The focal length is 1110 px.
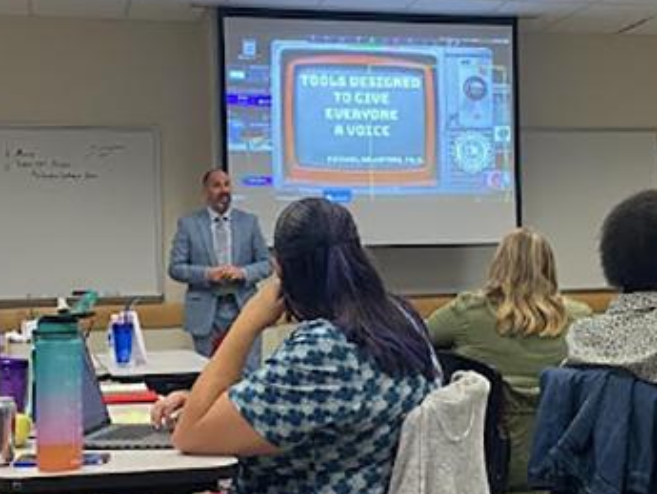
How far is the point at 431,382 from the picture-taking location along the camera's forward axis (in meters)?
1.96

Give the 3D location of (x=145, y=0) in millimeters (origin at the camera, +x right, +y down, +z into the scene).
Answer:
(-993, -1336, 6129)

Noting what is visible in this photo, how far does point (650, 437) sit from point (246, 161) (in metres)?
4.27

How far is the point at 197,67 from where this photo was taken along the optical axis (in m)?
6.64

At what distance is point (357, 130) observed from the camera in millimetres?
6439

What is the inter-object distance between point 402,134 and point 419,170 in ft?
0.77

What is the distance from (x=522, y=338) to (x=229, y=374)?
1460 mm

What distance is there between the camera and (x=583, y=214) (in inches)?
280

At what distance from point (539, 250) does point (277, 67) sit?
327cm

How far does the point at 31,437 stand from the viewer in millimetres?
2160

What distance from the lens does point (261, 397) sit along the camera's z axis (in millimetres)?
1845

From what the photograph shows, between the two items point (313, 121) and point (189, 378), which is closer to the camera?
point (189, 378)

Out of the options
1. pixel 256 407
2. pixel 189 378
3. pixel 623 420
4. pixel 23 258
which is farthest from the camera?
pixel 23 258

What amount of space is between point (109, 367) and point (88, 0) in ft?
9.73

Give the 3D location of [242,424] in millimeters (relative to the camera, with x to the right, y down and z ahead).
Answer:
(-143, 295, 1850)

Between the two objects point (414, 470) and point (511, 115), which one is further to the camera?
point (511, 115)

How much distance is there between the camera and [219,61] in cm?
623

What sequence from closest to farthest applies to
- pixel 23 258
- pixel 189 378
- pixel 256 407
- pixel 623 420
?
pixel 256 407 → pixel 623 420 → pixel 189 378 → pixel 23 258

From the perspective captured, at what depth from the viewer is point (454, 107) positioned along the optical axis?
21.4ft

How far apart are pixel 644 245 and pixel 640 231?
0.03 m

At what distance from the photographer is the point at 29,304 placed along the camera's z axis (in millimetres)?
6338

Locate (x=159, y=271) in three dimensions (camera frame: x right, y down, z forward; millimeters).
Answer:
(-990, 146, 6534)

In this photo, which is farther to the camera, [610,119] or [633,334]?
[610,119]
